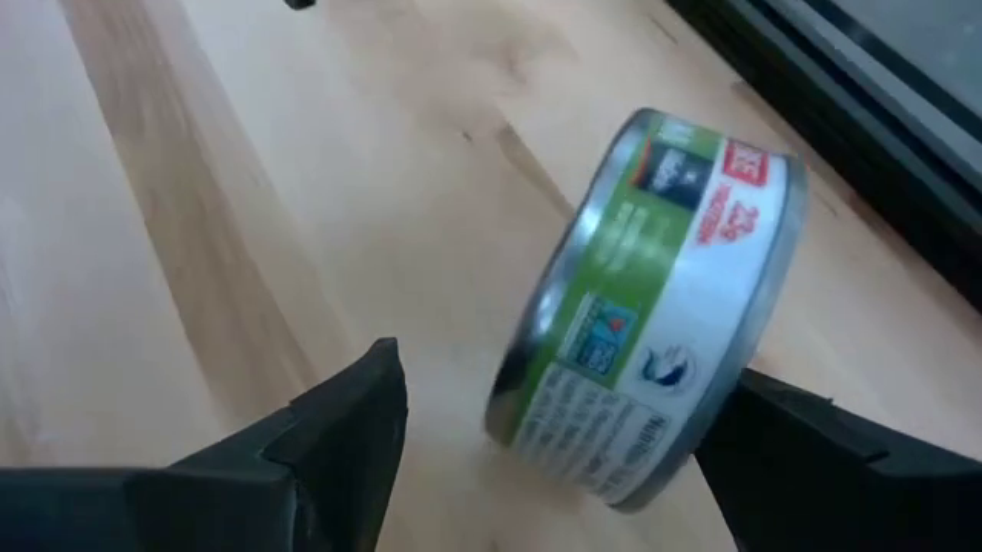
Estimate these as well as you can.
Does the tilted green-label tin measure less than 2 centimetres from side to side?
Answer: No
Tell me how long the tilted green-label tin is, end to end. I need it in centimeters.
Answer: ~7.2 centimetres
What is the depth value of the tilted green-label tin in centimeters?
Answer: ~7.8 centimetres
